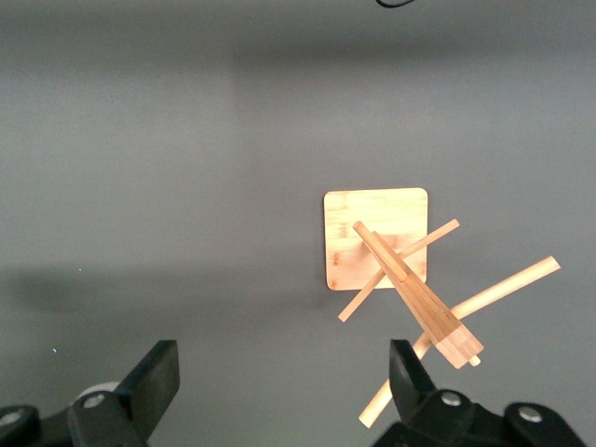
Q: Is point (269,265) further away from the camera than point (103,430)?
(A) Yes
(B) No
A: (A)
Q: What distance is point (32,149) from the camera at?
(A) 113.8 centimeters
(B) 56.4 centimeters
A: (B)
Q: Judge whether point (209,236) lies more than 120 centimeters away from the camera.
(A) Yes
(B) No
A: (B)
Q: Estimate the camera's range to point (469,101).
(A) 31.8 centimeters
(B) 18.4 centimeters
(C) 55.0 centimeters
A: (C)
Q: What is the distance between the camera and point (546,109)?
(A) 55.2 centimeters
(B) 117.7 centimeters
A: (A)
